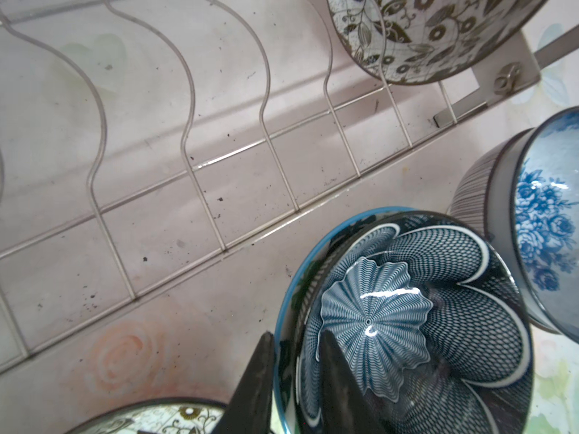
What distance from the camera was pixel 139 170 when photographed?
0.14 metres

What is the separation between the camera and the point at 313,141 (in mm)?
168

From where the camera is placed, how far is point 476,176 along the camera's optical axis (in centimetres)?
13.9

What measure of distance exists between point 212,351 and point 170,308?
0.03 meters

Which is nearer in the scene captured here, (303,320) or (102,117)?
(303,320)

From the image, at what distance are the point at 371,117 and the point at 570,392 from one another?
280mm

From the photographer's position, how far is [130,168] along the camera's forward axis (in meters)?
0.14

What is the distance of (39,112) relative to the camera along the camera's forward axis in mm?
135

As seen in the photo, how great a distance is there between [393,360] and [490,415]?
0.149 ft

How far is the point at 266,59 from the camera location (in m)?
0.17

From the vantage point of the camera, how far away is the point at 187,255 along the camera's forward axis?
14.5cm

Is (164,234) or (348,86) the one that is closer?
(164,234)

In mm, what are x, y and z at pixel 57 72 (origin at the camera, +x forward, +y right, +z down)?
(138, -128, -75)

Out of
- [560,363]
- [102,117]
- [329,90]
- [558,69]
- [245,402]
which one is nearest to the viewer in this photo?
[245,402]

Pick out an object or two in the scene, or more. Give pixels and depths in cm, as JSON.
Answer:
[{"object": "dark blue bowl", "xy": [393, 319], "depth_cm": 14.5}]

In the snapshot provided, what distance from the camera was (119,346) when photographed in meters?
0.13

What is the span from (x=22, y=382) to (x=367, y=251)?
0.18 m

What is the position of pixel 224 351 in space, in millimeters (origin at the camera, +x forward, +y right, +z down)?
(144, -37, 72)
